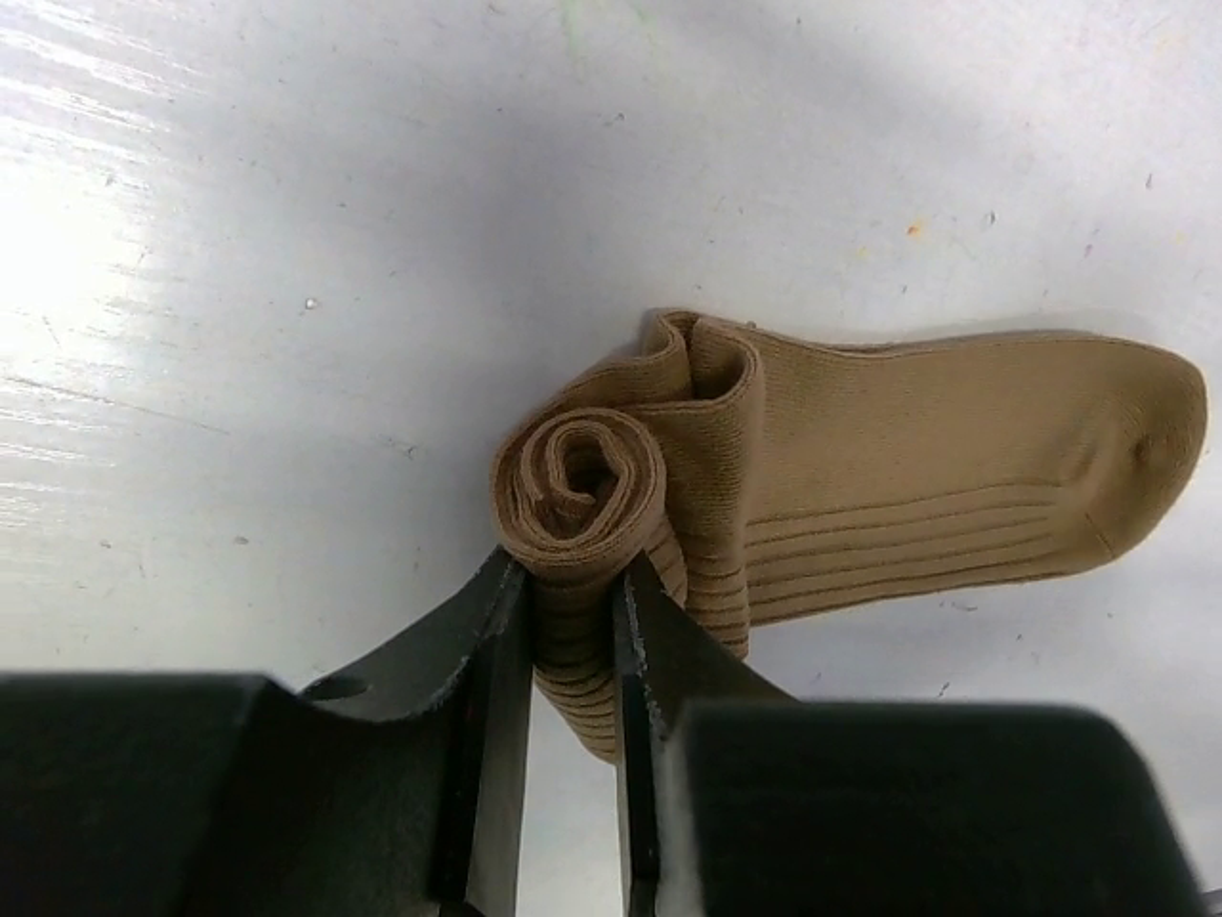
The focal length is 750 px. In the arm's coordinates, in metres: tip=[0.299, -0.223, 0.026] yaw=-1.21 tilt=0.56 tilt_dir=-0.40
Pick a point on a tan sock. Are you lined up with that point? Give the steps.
Tan sock: at (795, 478)
Going straight down, the gripper lands at: (549, 508)
Offset right in the picture ≈ 0.060 m
Offset up in the picture ≈ -0.001 m
Picture right, in the arm's axes = (cos(yaw), sin(yaw)) = (cos(-1.21), sin(-1.21)) = (0.353, -0.936)
Picture up, in the arm's axes = (-sin(yaw), cos(yaw)) = (0.936, 0.353)
Move = offset right × picture right + offset up × picture up = 0.060 × (0.353, -0.936) + (-0.001) × (0.936, 0.353) = (0.020, -0.057) m
Goal = tip + move = (0.299, -0.223) + (0.020, -0.057) = (0.319, -0.280) m
Length of the move = √(0.020² + (-0.057)²) = 0.060 m
Lined up (within 0.02 m)? 0.060 ≥ 0.02, so no
